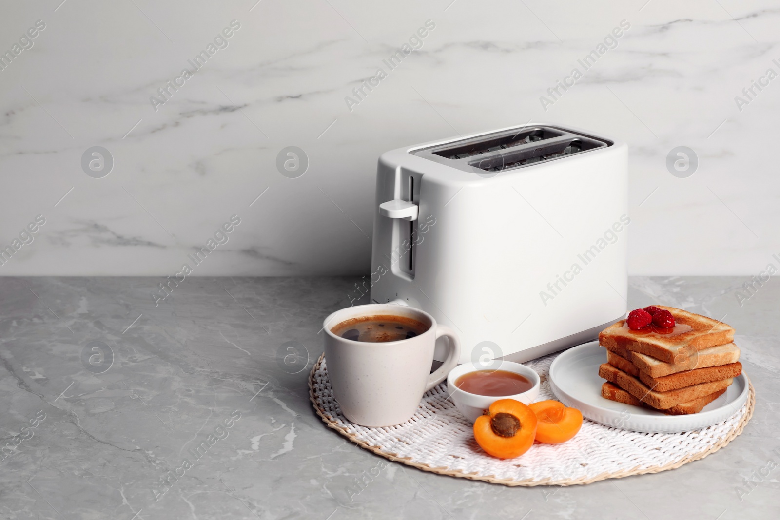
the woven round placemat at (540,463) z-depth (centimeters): 97.0
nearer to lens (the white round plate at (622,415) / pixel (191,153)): white round plate at (622,415)
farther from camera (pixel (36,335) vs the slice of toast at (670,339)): pixel (36,335)
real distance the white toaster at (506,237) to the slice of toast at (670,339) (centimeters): 17.1
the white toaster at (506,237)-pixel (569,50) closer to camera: white toaster at (506,237)
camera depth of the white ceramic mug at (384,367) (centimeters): 98.7
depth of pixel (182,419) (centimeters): 105.2
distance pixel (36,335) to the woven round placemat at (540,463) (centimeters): 57.2
